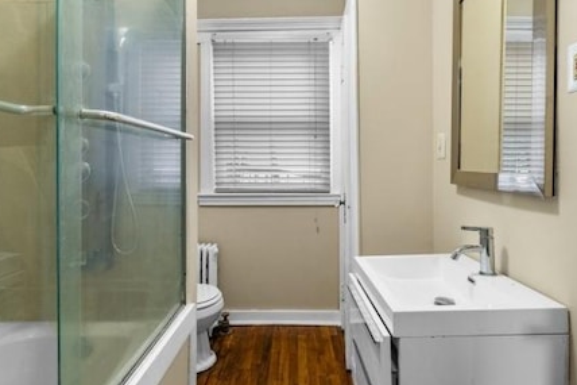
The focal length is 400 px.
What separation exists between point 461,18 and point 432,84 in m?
0.41

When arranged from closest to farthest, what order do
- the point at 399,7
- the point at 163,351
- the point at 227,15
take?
the point at 163,351
the point at 399,7
the point at 227,15

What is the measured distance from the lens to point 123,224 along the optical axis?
1215 millimetres

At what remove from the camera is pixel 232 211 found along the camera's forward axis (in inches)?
115

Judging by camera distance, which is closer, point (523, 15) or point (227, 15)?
point (523, 15)

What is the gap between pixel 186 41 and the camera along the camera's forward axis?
5.28 feet

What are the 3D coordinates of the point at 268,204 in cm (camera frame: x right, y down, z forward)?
(-14, 8, 289)

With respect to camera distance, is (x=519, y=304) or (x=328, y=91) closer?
(x=519, y=304)

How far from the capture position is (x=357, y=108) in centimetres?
204

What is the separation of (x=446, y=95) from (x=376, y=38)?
473 mm

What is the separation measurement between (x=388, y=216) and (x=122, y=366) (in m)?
1.40

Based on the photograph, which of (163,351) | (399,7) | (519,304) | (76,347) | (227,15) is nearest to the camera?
(76,347)

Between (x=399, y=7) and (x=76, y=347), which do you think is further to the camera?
(x=399, y=7)

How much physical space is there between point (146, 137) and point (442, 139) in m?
1.35

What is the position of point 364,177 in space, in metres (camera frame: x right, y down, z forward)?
(0.40, -0.08, 2.06)

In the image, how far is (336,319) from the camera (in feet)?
9.51

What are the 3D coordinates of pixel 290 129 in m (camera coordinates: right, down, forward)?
(0.02, -0.47, 2.88)

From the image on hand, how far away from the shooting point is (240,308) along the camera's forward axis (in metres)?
2.94

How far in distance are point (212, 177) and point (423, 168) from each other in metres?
1.54

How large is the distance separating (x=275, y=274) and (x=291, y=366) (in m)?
0.71

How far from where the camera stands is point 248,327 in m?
2.90

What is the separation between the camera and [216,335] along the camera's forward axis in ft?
9.06

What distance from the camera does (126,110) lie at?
3.92ft
